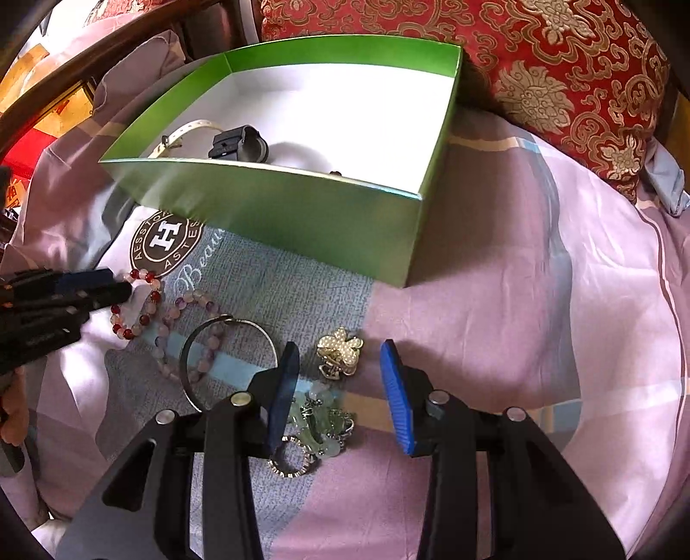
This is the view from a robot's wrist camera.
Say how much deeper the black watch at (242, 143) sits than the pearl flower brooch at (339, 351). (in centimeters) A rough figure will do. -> 2
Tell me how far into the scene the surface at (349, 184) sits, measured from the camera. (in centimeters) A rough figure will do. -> 8
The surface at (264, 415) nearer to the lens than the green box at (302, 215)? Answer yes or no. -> yes
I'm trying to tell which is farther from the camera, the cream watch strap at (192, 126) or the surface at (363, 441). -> cream watch strap at (192, 126)
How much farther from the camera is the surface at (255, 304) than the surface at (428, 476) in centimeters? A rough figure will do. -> 5
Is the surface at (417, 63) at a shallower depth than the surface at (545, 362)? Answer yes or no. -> no
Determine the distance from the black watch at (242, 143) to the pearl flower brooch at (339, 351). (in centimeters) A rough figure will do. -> 14
